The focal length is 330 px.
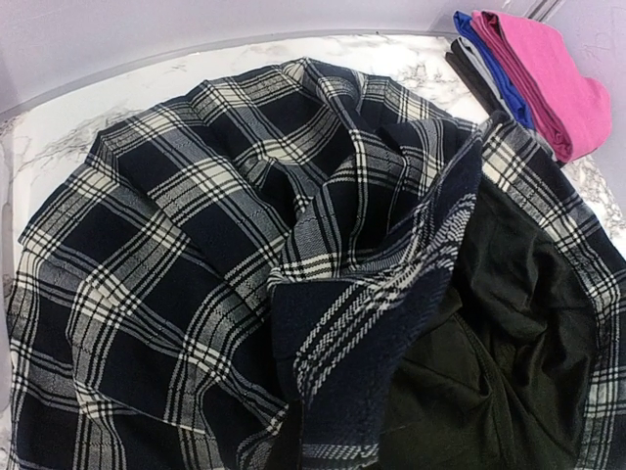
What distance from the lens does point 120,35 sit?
0.831ft

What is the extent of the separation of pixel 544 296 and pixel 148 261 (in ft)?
1.006

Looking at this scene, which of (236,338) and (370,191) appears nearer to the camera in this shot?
(236,338)

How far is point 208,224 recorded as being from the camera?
0.207 metres

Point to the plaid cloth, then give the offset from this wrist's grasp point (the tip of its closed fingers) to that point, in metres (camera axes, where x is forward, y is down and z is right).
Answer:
(196, 245), offset (0.110, -0.051, -0.080)

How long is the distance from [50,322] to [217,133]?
197mm

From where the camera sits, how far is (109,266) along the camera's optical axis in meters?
0.195

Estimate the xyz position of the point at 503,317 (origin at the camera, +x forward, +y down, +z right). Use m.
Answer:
(0.229, 0.060, 0.146)

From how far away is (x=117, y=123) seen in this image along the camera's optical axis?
23.4cm

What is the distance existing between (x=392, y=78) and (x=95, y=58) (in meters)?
0.342

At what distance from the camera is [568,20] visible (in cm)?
42.5

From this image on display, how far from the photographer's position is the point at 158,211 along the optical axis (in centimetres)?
21.8

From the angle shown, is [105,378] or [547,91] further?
[547,91]

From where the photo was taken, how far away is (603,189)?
1.422 ft

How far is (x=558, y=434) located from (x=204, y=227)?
31.1cm

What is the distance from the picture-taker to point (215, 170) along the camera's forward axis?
226mm

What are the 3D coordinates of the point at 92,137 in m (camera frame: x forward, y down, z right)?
(0.242, -0.095, -0.206)

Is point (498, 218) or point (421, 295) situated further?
point (498, 218)
